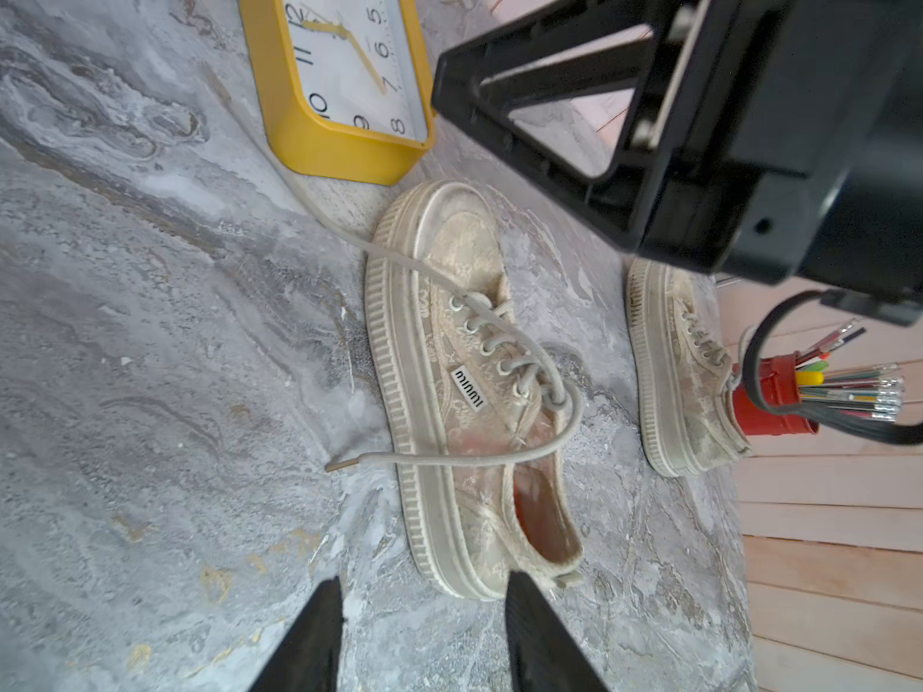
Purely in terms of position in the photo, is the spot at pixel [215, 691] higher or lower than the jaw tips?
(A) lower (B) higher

(A) lower

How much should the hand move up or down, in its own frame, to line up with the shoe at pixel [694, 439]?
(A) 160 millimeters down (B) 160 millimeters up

(A) 160 millimeters down

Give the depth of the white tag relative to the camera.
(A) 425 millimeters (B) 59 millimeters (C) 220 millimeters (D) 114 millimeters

(C) 220 millimeters

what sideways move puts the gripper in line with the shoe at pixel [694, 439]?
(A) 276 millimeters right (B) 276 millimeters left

(A) 276 millimeters right

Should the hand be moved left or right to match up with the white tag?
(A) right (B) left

(A) right

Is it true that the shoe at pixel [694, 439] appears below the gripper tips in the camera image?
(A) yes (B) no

(B) no

